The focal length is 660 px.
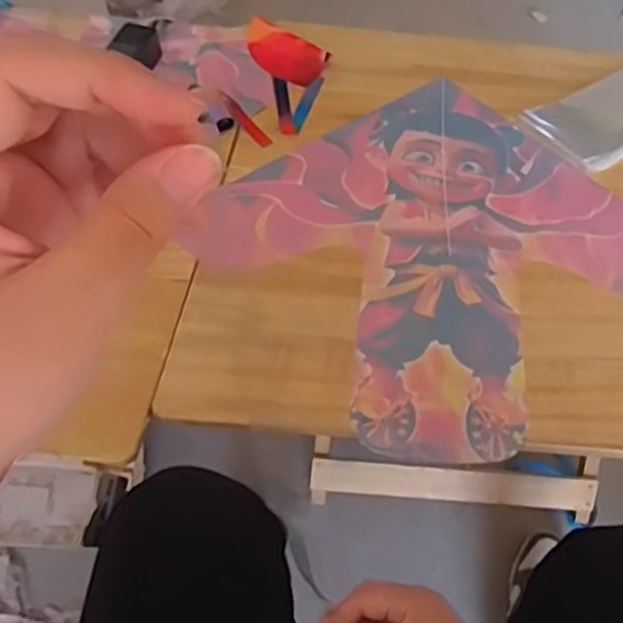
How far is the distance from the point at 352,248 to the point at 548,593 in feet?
1.506

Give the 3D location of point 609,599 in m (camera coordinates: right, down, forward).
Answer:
(0.286, 0.275, 0.607)

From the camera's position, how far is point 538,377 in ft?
2.391

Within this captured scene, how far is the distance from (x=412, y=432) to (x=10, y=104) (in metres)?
0.586

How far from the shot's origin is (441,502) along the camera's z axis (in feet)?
3.694

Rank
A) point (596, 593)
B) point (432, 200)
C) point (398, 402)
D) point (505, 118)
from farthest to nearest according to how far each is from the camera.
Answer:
point (505, 118) → point (432, 200) → point (398, 402) → point (596, 593)

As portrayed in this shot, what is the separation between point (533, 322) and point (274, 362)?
313 millimetres

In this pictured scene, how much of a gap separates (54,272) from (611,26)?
7.360 feet

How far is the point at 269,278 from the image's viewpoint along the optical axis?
83.3 cm

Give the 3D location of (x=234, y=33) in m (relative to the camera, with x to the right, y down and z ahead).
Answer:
(-0.124, -0.476, 1.132)

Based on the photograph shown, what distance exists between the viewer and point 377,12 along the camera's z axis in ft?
6.802

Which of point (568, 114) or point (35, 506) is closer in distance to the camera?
point (35, 506)

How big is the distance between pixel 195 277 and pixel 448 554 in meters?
0.653

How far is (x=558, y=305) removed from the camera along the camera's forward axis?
2.586 feet

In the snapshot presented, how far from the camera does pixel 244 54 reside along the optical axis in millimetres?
1091

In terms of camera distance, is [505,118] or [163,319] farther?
[505,118]

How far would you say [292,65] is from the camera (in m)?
1.057

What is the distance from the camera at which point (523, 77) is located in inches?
40.16

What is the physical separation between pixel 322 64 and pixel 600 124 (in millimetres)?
453

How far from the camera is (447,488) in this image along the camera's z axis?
112.4 cm

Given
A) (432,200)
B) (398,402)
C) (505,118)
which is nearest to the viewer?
(398,402)

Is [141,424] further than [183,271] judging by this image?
No

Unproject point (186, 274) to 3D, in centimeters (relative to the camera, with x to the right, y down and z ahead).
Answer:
(-14.7, -4.8, 83.4)
